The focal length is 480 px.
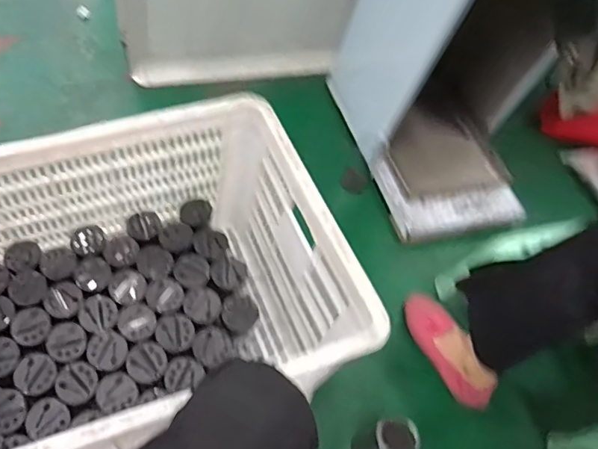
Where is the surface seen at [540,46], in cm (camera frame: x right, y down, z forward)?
(44.6, -33.8, 104.6)

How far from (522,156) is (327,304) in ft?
2.98

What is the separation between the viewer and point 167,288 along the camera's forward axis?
769mm

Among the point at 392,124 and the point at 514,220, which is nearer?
the point at 392,124

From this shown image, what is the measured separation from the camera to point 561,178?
134.0cm

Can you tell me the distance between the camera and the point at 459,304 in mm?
1023

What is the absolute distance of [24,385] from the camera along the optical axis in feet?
2.04

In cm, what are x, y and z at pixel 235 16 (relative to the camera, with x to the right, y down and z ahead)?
(-15.6, -48.4, 113.6)

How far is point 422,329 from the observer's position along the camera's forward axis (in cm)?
96.6

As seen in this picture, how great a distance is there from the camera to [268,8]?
1137 millimetres

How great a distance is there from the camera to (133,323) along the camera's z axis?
72.1cm

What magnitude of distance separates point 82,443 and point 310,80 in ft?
3.46

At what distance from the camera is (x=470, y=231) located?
1.15 m

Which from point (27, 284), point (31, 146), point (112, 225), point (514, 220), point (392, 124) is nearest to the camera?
point (31, 146)

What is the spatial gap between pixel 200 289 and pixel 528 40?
2.698 feet

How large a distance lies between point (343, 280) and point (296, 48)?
0.75m

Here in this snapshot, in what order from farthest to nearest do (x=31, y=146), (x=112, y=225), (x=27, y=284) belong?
(x=112, y=225) → (x=27, y=284) → (x=31, y=146)

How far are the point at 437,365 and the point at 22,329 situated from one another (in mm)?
732

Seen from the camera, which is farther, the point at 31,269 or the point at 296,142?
the point at 296,142

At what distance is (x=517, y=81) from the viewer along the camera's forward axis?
111.0 centimetres

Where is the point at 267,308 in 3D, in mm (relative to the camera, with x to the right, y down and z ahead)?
(-67, 167, 938)

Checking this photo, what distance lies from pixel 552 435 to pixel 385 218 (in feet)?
1.61

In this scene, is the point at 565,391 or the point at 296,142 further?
the point at 296,142
